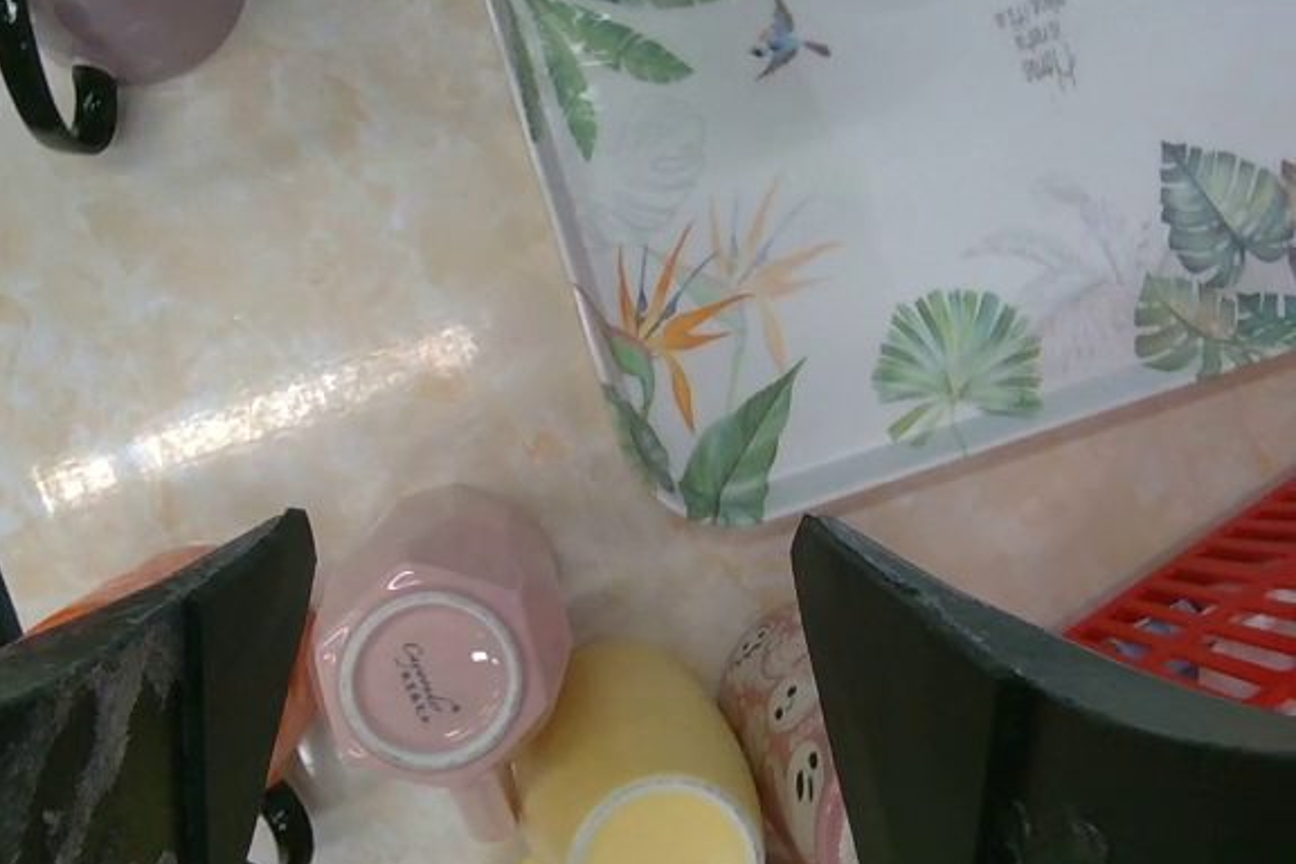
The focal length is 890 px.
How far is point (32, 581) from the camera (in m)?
0.33
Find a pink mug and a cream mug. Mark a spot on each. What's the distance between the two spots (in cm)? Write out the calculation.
Pink mug: at (444, 633), depth: about 23.3 cm
Cream mug: at (637, 802), depth: about 24.5 cm
Difference across the image: about 7.2 cm
Depth difference = 24.5 - 23.3 = 1.2 cm
Distance = sqrt(difference across the image^2 + depth difference^2) = sqrt(7.2^2 + 1.2^2) = 7.3 cm
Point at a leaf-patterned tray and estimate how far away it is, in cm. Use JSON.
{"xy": [923, 183], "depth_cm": 35.1}
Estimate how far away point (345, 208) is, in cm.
33.7
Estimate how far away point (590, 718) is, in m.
0.28
